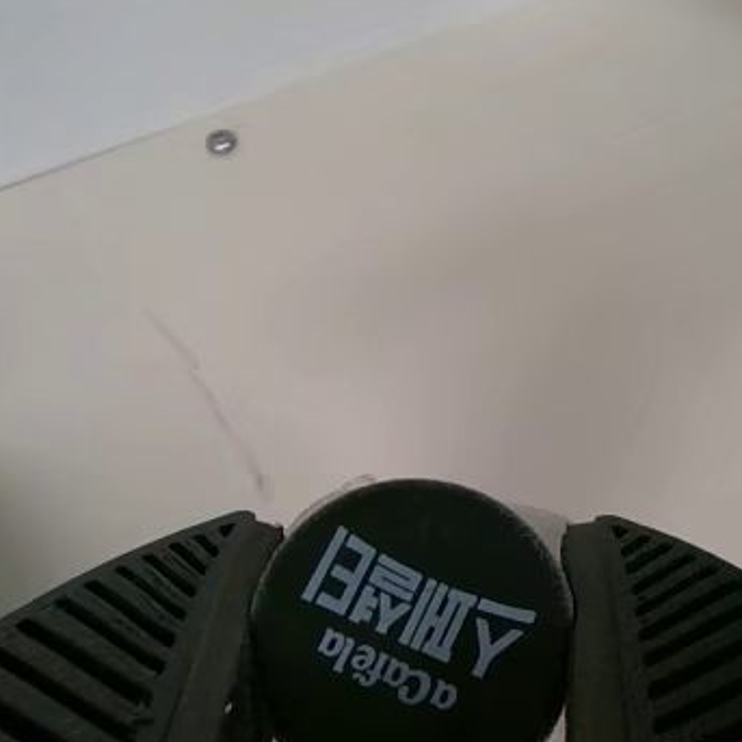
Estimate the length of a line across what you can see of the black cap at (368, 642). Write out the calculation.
True span ≈ 3.7 cm
Endpoints: (256, 642), (565, 642)
Apparent span = 565 - 256 = 309 px
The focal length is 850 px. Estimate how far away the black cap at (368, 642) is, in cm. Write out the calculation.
Distance = focal length · true span / apparent span = 850 · 3.7 / 309 = 10.2 cm
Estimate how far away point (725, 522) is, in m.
0.35
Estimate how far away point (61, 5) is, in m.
0.34
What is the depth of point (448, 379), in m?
0.37
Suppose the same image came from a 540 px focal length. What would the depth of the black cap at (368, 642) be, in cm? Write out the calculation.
Distance = focal length · true span / apparent span = 540 · 3.7 / 309 = 6.5 cm
